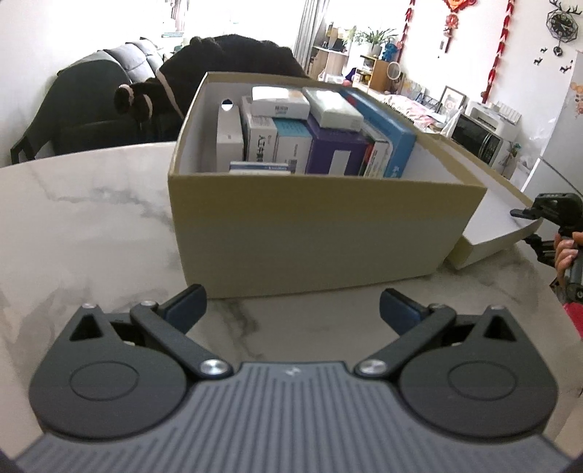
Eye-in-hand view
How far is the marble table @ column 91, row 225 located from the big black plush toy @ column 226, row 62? Just about 73.4 centimeters.
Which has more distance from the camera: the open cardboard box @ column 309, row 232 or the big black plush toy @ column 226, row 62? The big black plush toy is more distant.
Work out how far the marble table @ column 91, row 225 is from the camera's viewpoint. Close to 22.9 centimeters.
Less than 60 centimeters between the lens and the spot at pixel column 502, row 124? nope
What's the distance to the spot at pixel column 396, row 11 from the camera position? About 233.0 centimeters.
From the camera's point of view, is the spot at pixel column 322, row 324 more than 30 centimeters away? nope
